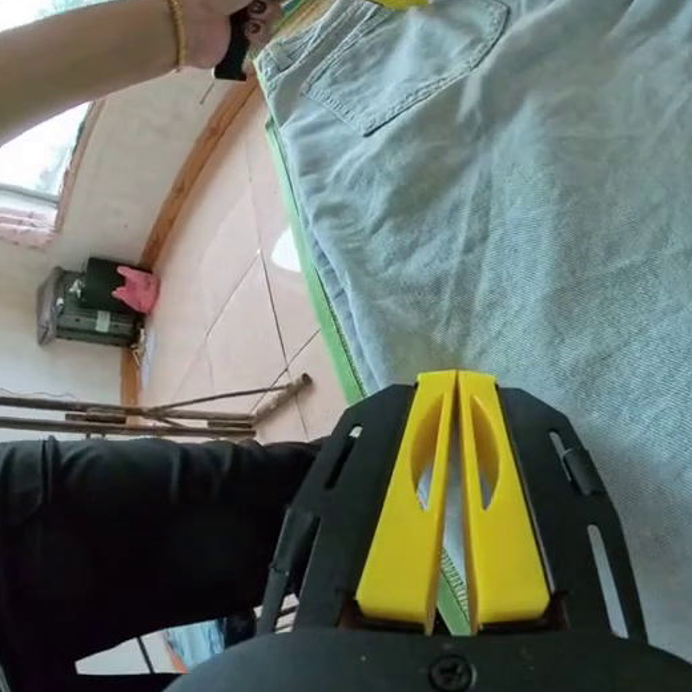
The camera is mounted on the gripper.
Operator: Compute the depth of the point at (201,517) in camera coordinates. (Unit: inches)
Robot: Approximately 11.2 inches.
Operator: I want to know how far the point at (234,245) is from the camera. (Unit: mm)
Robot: About 1957 millimetres from the camera.
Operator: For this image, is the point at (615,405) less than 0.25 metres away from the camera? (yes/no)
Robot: Yes.
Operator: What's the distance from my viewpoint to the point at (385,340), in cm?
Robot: The point at (385,340) sits about 19.2 centimetres away.
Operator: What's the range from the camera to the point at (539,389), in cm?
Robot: 13.8 centimetres or so.
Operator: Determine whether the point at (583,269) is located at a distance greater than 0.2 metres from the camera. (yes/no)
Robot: No.
